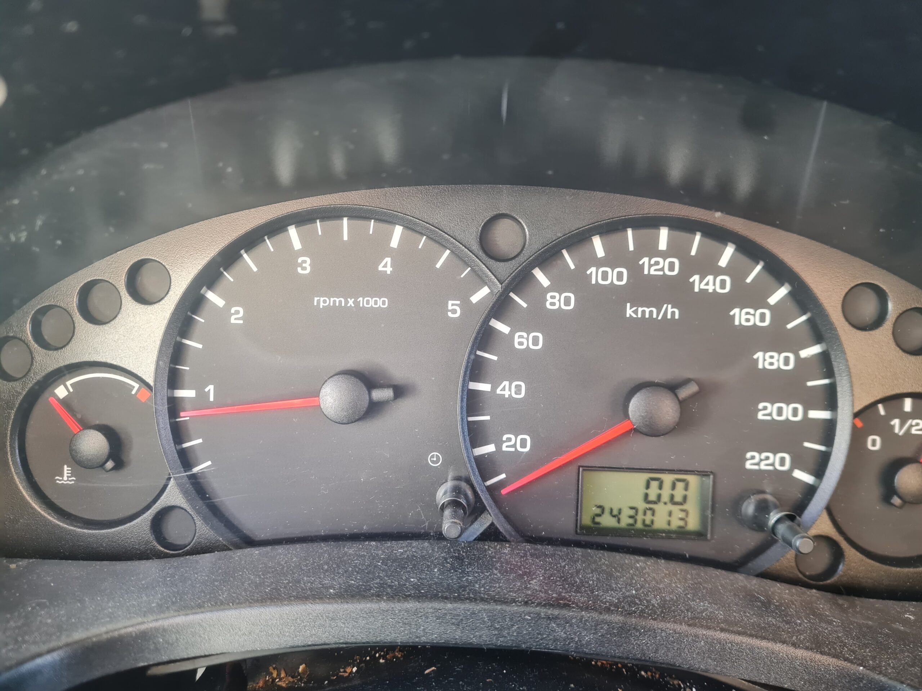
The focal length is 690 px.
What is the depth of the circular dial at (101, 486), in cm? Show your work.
Edges: (96, 366), (96, 521)
Physical size ≈ 4.8 cm
Size in the image = 521 - 366 = 155 px
Depth = focal length * physical size / size in the image = 690 * 4.8 / 155 = 21.4 cm
